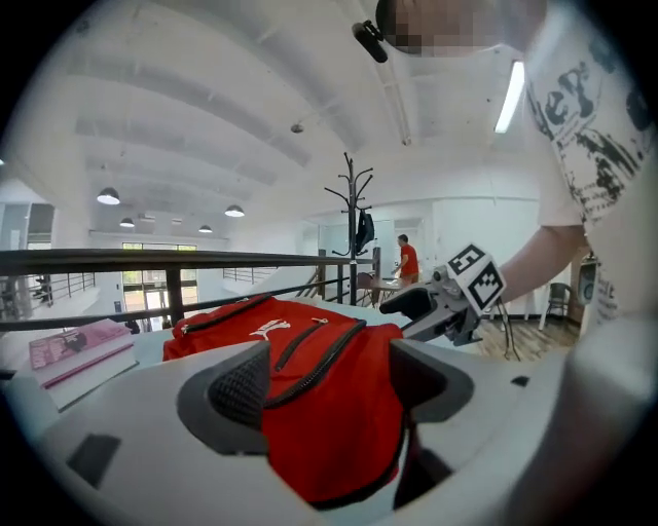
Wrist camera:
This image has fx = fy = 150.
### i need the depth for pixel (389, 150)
The camera sees pixel (389, 150) at a depth of 9.4 feet.

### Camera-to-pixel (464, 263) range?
As far as I can tell, pixel (464, 263) is 0.7 feet from the camera.

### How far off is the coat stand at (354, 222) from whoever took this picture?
The coat stand at (354, 222) appears at a camera distance of 3.6 feet.

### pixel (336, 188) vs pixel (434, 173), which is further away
Of pixel (336, 188) and pixel (434, 173), the one farther from the camera is pixel (336, 188).

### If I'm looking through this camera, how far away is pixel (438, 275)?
The depth at pixel (438, 275) is 0.8 feet.

